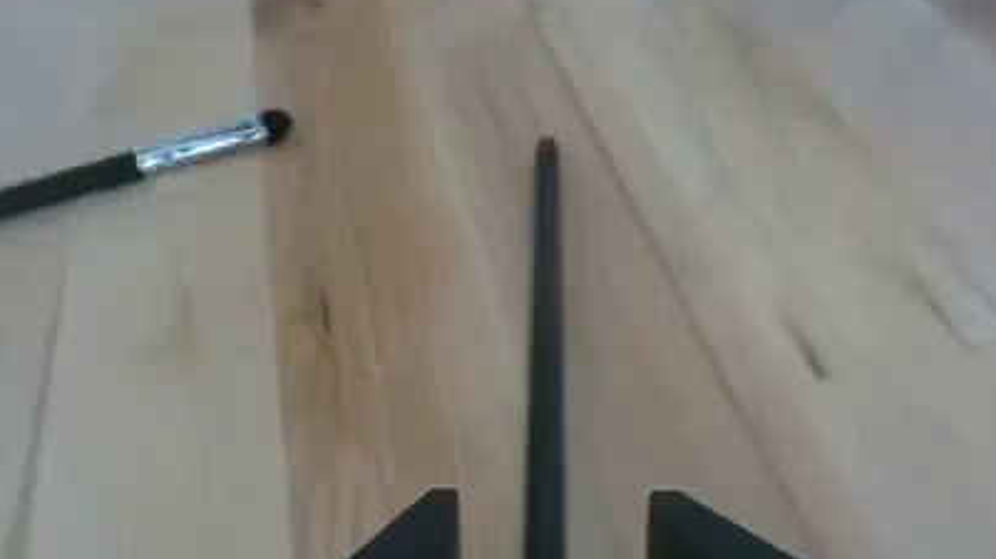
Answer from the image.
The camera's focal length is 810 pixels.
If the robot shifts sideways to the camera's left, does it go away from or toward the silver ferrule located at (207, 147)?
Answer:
Toward
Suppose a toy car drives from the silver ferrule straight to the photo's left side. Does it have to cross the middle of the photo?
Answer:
No
